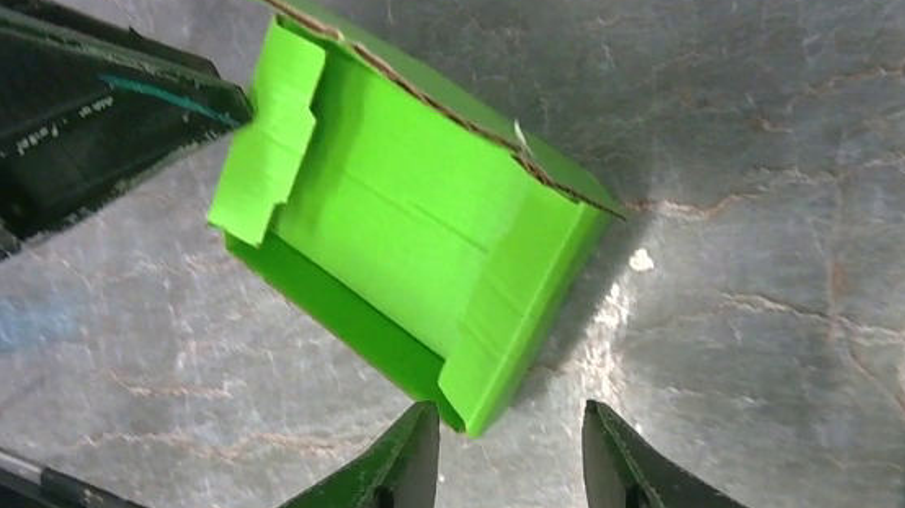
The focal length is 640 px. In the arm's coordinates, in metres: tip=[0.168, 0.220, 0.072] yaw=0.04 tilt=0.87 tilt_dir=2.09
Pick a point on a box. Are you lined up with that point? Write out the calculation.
Box: at (399, 209)
Going straight down, the gripper lands at: (603, 376)
Gap right in the image ≈ -0.076 m
Gap up in the image ≈ 0.055 m
Image right, in the arm's axes = (cos(yaw), sin(yaw)) = (cos(0.04), sin(0.04)) = (0.999, 0.040)
Image up, in the arm's axes = (-sin(yaw), cos(yaw)) = (-0.040, 0.999)
Move = gap right · image right + gap up · image up = -0.076 · (0.999, 0.040) + 0.055 · (-0.040, 0.999) = (-0.078, 0.052) m
New position = tip + move = (0.168, 0.220) + (-0.078, 0.052) = (0.090, 0.272) m
Distance to move = √((-0.078)² + 0.052²) = 0.094 m
Lined up (within 0.02 m)? 0.094 ≥ 0.02, so no
